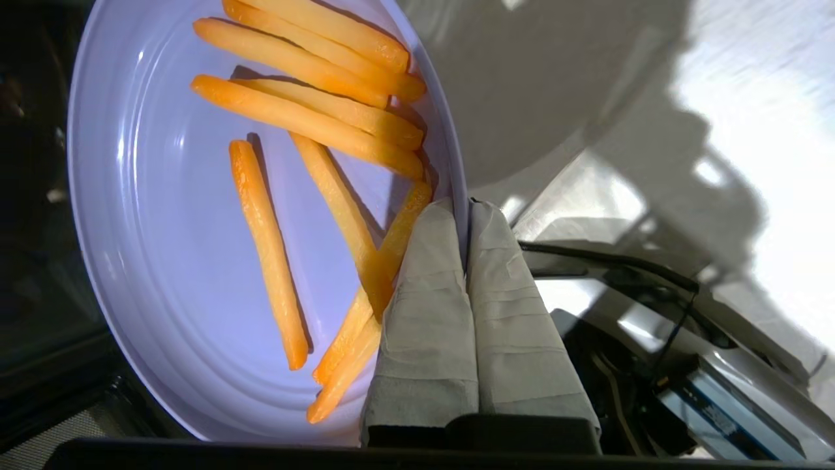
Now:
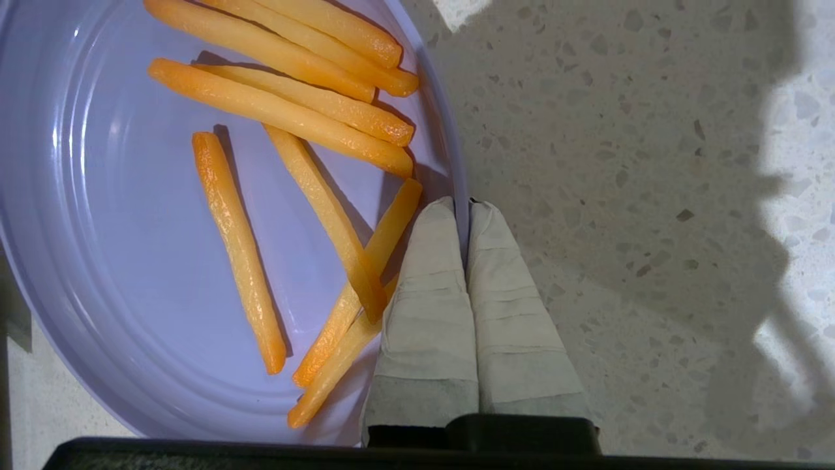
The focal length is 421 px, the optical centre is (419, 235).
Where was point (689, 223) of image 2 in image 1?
out of view
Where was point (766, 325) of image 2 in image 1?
out of view
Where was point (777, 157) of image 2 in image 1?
out of view
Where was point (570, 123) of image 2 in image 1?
out of view
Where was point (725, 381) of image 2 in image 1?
out of view
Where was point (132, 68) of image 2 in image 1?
out of view
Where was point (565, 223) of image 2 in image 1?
out of view
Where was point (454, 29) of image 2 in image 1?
out of view
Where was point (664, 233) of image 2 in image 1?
out of view
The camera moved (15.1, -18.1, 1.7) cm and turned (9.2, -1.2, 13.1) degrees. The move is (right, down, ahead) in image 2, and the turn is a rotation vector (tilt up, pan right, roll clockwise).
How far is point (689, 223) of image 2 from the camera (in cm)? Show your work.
Match in image 1: out of view, so can't triangulate
Estimated depth ≈ 11.4 cm
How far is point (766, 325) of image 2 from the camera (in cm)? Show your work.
Match in image 1: out of view, so can't triangulate
Estimated depth ≈ 11.2 cm
